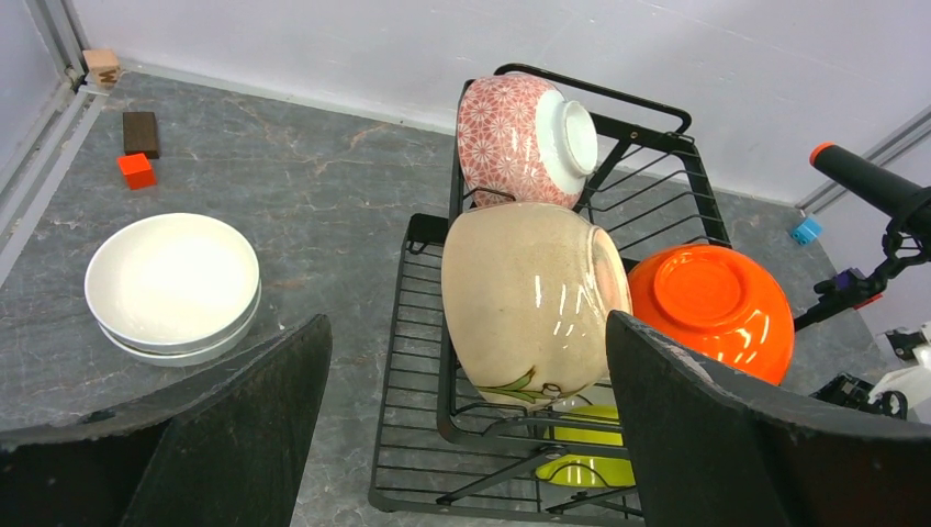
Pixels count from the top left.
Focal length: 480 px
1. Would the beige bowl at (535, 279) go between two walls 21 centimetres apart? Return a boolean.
True
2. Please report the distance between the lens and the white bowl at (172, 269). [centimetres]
I'd say 38.5 centimetres.
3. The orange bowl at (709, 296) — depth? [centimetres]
The depth is 27.2 centimetres.
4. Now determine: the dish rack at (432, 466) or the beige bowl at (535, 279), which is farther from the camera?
That would be the dish rack.
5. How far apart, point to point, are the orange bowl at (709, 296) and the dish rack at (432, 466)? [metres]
approx 0.292 metres
